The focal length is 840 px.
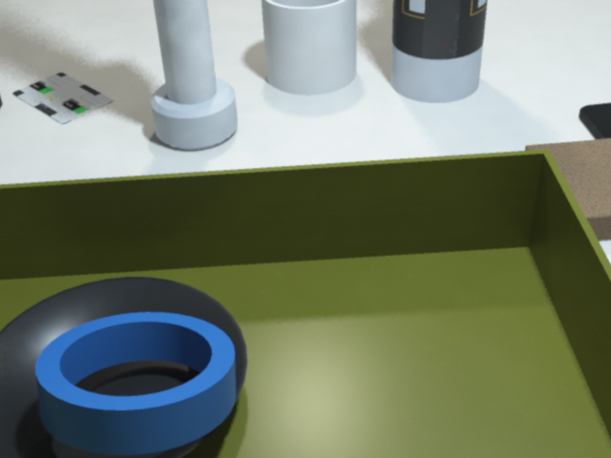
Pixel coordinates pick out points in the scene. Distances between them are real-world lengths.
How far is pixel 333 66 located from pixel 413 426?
14.65 inches

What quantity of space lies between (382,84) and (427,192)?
0.245 meters

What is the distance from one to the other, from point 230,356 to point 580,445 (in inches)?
7.15

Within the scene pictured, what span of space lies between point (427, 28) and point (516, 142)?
0.378 ft

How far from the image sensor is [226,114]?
2.178 feet

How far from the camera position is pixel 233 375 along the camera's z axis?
0.419 metres

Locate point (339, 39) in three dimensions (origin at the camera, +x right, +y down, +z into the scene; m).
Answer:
(0.028, -0.160, 0.712)

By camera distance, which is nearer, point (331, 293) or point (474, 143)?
point (331, 293)

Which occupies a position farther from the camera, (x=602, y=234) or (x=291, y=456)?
(x=602, y=234)

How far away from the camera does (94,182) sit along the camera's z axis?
50.5 cm

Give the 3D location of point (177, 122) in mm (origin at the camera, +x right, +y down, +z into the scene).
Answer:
(-100, -83, 653)

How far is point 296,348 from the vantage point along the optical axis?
0.489 meters

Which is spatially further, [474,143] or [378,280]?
[474,143]

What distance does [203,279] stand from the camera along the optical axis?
21.28 inches

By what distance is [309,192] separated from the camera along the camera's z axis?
0.518m

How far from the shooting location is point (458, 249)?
553 mm

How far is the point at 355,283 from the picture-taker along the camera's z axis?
20.95 inches

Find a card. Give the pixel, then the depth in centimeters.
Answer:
(62, 97), 74.7 centimeters
